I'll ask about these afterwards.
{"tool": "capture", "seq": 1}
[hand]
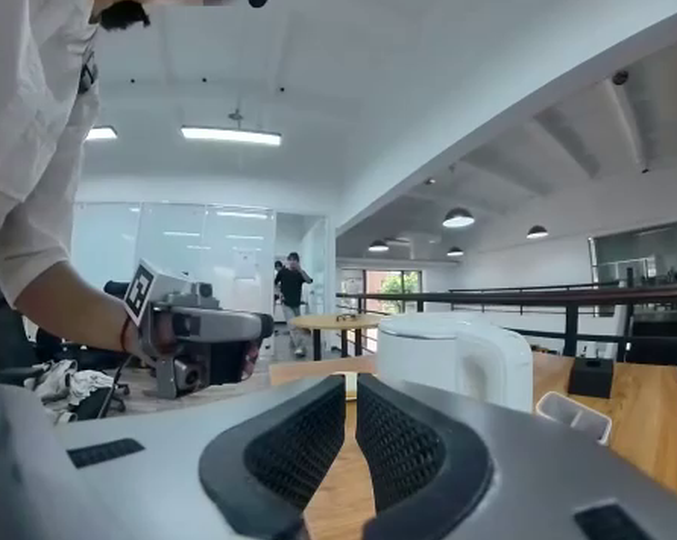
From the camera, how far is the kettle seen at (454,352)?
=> 0.19 m
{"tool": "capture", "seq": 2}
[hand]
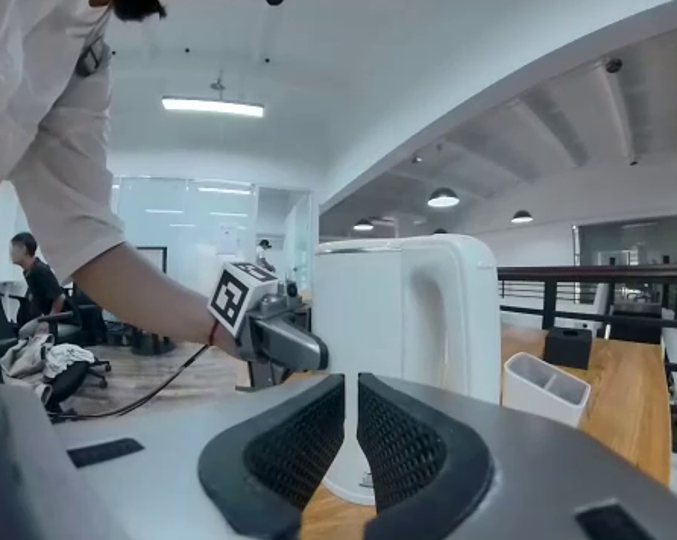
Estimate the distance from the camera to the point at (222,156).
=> 3.43 m
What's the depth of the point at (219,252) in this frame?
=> 3.51 m
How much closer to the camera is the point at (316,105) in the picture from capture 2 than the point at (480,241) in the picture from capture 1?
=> 3.46 m
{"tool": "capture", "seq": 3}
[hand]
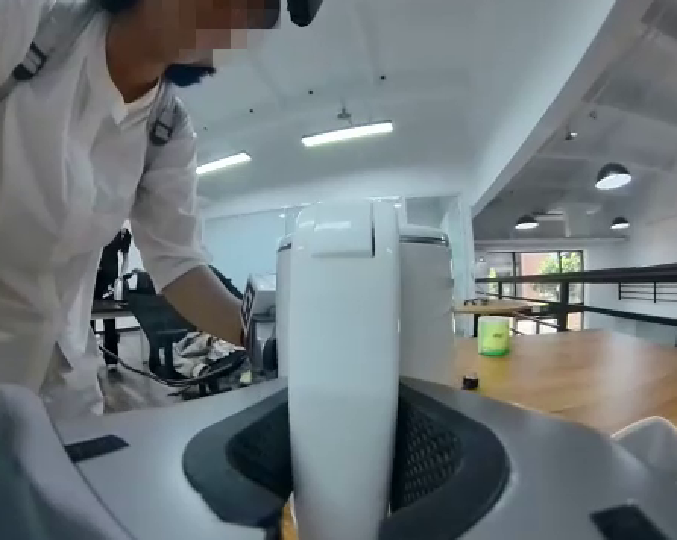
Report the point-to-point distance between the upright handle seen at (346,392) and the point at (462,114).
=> 4.53 m
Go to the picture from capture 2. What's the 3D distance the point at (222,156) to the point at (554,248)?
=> 7.71 m
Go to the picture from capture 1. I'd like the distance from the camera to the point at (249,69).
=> 2.34 m
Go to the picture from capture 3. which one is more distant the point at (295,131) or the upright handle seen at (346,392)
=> the point at (295,131)
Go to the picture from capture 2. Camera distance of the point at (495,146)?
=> 3.85 m
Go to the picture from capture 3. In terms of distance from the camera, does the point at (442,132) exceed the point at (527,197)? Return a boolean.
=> false
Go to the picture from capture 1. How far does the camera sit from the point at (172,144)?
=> 3.28 m
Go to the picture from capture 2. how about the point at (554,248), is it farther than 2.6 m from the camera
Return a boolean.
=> true
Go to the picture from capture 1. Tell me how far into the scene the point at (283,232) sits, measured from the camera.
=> 4.56 m
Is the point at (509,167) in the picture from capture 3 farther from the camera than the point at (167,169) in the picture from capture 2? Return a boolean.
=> false
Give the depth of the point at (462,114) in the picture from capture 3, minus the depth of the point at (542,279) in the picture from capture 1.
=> -1.92 m
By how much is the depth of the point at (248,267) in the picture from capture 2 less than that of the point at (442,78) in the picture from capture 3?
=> 2.26 m
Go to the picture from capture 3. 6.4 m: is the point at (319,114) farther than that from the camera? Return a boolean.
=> false
